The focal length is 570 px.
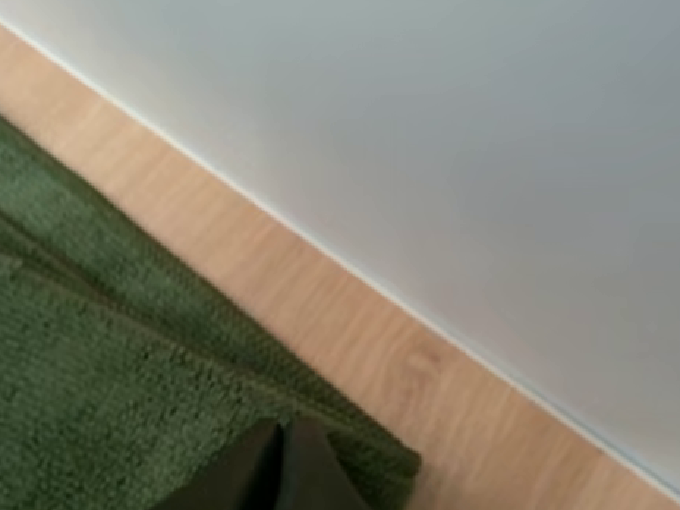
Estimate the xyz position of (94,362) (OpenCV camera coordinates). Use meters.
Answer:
(-0.061, 0.027, 0.140)

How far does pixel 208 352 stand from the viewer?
5.66 inches

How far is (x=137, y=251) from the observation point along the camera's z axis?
16.3 centimetres

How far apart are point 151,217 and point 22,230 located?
3.7cm

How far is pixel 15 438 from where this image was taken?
5.19 inches

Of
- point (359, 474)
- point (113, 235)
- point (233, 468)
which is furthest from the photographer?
point (113, 235)

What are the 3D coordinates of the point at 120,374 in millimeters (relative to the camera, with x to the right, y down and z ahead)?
(-54, 29, 139)

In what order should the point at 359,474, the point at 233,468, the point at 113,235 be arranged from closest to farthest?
the point at 233,468
the point at 359,474
the point at 113,235

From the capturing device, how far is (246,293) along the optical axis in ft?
0.51

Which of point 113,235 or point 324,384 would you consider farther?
point 113,235

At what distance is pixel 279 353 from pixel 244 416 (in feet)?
0.06

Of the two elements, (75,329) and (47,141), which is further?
(47,141)

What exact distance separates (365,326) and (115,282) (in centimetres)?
7.0

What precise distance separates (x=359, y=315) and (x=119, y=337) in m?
0.06

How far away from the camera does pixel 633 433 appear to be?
0.436 feet

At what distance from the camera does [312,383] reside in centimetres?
14.2

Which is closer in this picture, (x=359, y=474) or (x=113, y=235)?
(x=359, y=474)

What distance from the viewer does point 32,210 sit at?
0.562 ft

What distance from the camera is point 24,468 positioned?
5.07 inches

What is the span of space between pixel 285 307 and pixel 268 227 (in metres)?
0.03

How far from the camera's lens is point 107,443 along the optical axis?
0.432 feet

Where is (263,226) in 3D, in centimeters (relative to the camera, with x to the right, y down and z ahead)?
(-2.2, -0.8, 16.6)

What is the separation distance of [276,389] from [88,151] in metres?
0.10
